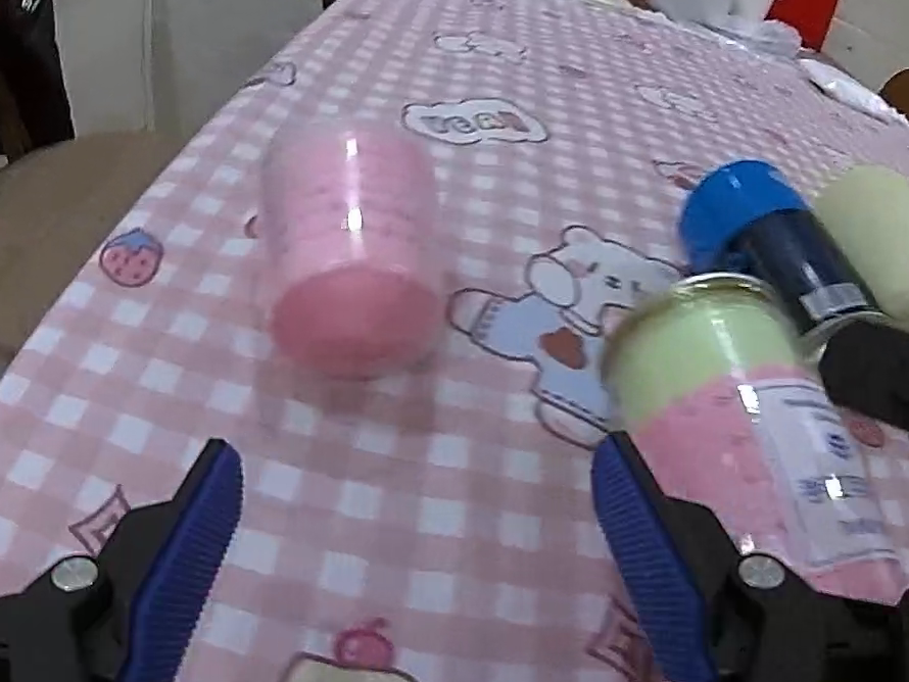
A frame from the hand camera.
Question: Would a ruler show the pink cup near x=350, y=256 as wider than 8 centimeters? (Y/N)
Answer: N

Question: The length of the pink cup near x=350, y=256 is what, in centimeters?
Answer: I'd say 9 centimeters.

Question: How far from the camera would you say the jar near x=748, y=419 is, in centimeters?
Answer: The jar near x=748, y=419 sits about 14 centimeters away.

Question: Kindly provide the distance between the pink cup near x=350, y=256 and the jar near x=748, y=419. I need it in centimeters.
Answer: 11 centimeters

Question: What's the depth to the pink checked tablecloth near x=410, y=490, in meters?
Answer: Roughly 0.18 meters from the viewpoint.

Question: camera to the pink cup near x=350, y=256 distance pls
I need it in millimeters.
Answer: Maybe 176 millimeters.

